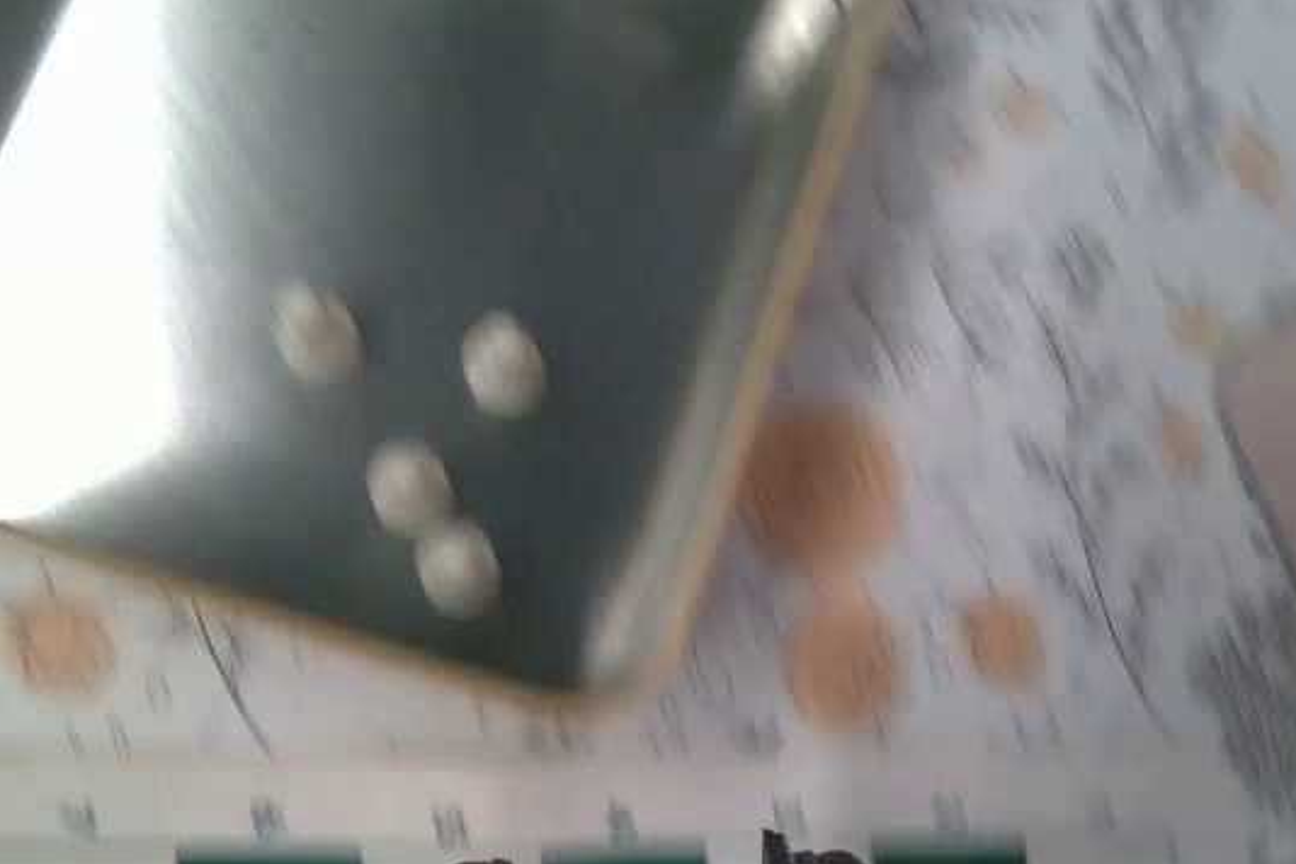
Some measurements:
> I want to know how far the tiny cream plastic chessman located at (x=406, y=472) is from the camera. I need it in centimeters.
Somewhere near 21.5 centimeters.
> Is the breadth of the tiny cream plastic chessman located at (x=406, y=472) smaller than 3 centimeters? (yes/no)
yes
